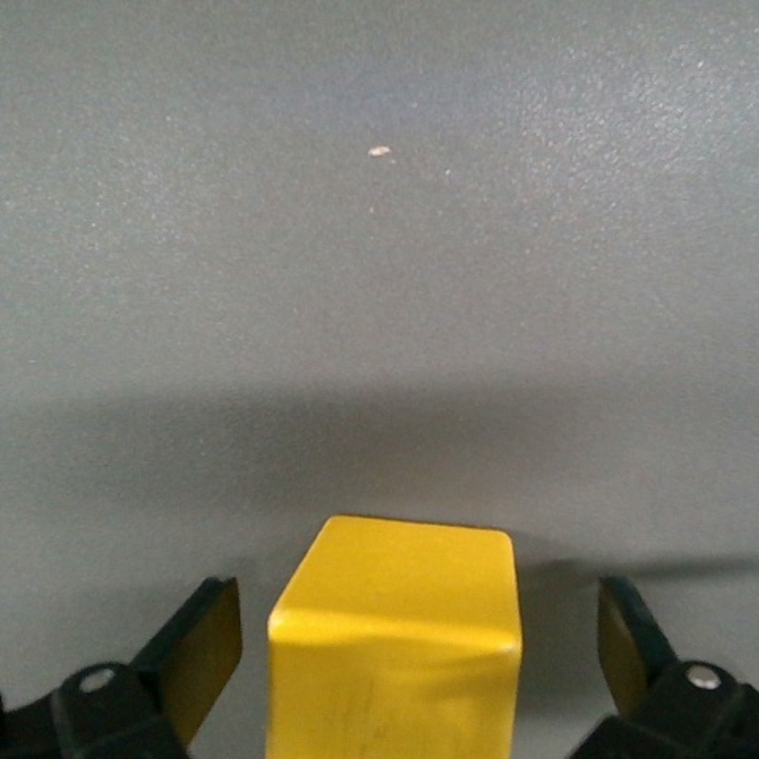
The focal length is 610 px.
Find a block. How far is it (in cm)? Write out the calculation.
Position in the image: (396, 623)
Edge pixels: (269, 638), (521, 638)
Apparent size = 521 - 269 = 252 px
Physical size: about 4.7 cm
Distance from the camera = focal length * physical size / apparent size = 610 * 4.7 / 252 = 11.4 cm
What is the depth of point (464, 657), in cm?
11.3
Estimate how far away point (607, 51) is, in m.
0.14
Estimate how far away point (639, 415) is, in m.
0.16
